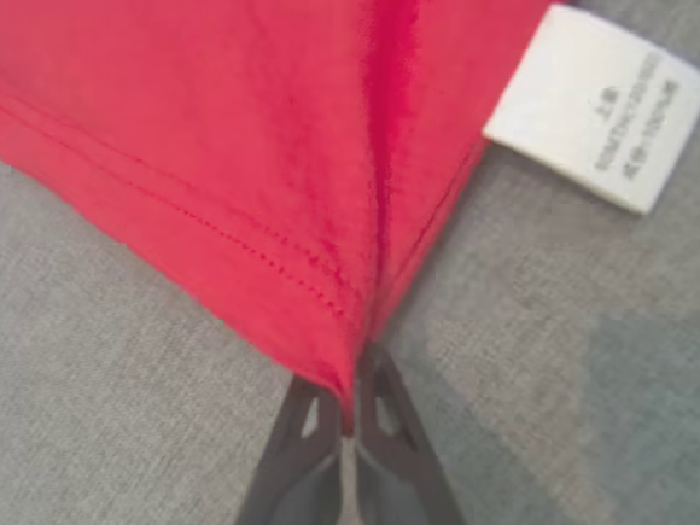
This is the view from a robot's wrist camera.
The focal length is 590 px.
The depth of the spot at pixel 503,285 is one hundred fourteen millimetres.
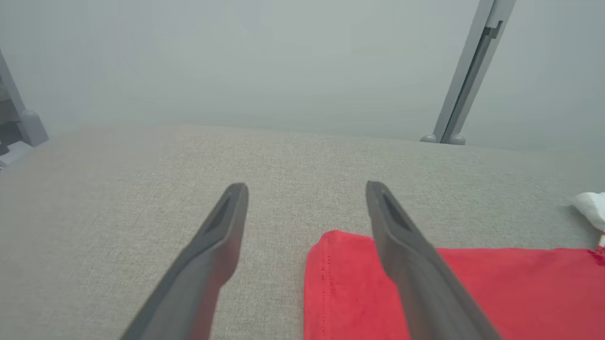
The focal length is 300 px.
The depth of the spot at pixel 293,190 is three hundred three millimetres.
